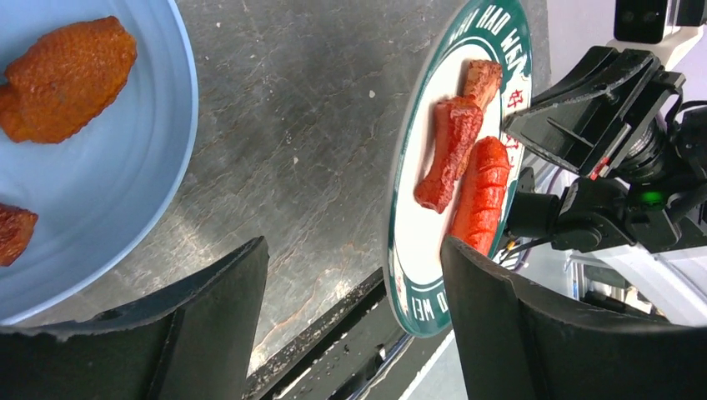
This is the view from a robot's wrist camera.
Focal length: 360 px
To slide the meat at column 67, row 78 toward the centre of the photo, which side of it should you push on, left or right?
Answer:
left
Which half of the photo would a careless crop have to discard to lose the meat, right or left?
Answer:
left
